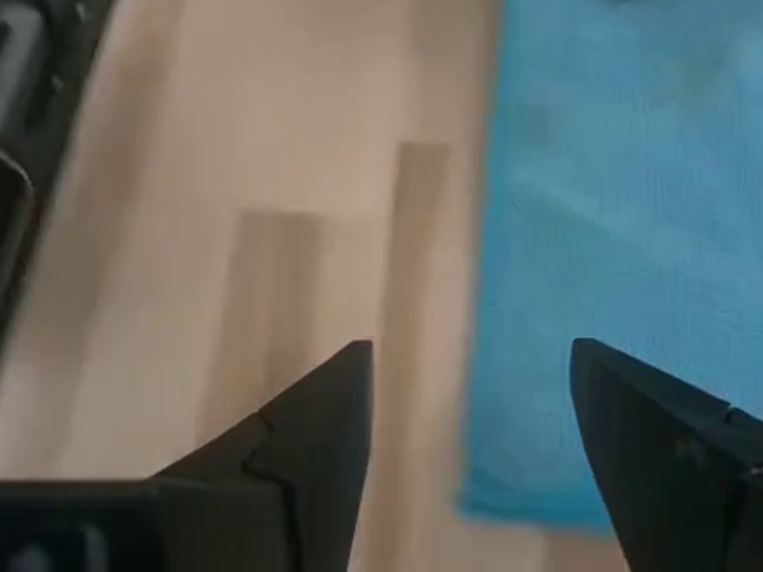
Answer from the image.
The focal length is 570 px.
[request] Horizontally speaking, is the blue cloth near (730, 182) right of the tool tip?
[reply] yes
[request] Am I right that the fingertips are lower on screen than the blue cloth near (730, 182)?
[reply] Yes.
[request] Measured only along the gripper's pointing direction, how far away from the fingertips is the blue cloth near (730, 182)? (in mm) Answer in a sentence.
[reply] The blue cloth near (730, 182) lies ahead of the gripper tips, along the gripper axis, by 65 millimetres.
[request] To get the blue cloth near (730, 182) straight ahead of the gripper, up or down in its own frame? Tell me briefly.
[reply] Go up.
